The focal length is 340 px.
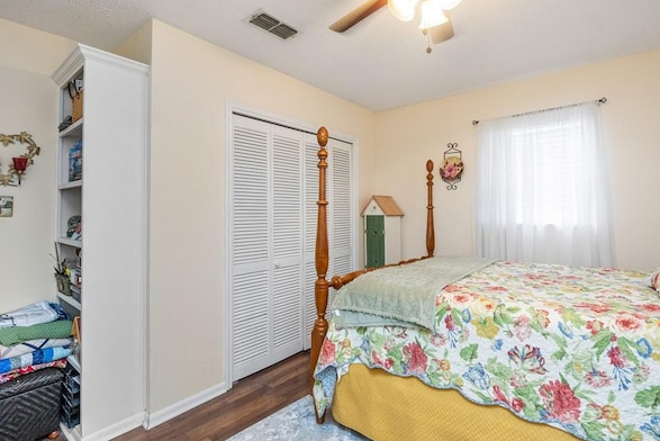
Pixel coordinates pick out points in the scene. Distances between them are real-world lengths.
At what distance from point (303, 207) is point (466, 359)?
1963mm

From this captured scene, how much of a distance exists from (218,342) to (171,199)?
1066 mm

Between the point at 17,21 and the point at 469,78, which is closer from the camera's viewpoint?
the point at 17,21

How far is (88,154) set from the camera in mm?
1896

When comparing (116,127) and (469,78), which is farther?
(469,78)

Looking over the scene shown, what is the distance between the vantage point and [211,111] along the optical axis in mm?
2375

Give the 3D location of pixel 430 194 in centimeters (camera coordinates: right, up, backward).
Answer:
(103, 27, -344)

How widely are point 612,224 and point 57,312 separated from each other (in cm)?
403

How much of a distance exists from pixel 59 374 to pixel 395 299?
6.49ft

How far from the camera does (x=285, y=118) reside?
2.90 metres

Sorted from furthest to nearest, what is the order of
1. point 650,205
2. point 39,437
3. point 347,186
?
point 347,186 > point 650,205 > point 39,437

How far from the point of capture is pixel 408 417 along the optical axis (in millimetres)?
1695

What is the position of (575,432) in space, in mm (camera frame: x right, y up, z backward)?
(969, -837, -1327)

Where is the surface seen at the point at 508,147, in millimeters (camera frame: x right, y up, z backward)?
(1617, 656, -3026)

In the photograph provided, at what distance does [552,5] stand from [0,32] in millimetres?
3286

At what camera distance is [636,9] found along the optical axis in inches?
77.3

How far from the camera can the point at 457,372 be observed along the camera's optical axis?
1.57 metres

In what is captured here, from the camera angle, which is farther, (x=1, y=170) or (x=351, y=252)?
(x=351, y=252)

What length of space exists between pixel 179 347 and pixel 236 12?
2.12 metres

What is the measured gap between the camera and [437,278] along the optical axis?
198cm

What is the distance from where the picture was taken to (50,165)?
2272 millimetres

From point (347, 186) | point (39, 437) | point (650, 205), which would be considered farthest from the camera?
point (347, 186)

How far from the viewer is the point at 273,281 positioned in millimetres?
2855
